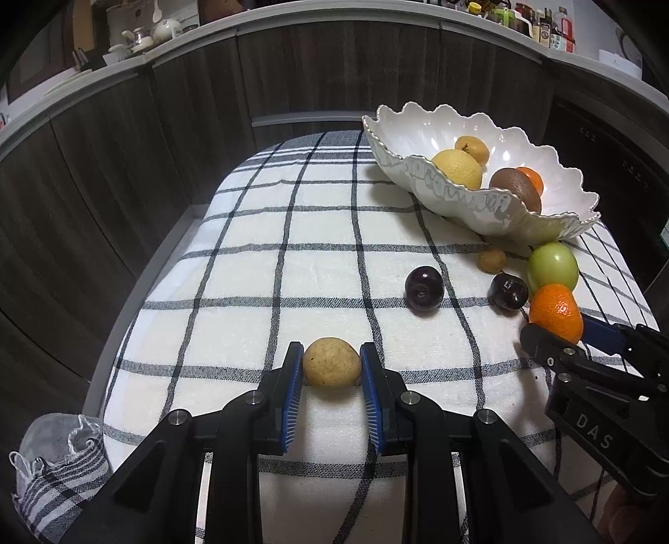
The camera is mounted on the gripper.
Input: Which one's nearer, the checked cloth near column 251, row 250 or the small brown fruit near column 492, row 260?
Output: The small brown fruit.
Input: Which one's nearer, the lemon near column 458, row 167 or the loquat near column 473, row 149?
Output: The lemon.
Input: Which one's nearer, pixel column 281, row 347 or the small tan fruit near column 332, row 363?
Output: The small tan fruit near column 332, row 363.
Input: Which one's nearer, the green apple near column 552, row 266 or pixel column 294, row 68?
Output: The green apple near column 552, row 266.
Input: Which one's nearer, the white scalloped bowl near column 439, row 190 or pixel column 400, row 413?
Output: Pixel column 400, row 413.
Input: Which one's nearer, pixel column 332, row 119 or pixel column 240, row 410?
Output: Pixel column 240, row 410.
Input: Checking: how far is pixel column 461, row 381 from my camera right now in inches?
Output: 5.1 in.
Input: Report the depth value at pixel column 412, row 80. Use inches.
Output: 21.6 in.
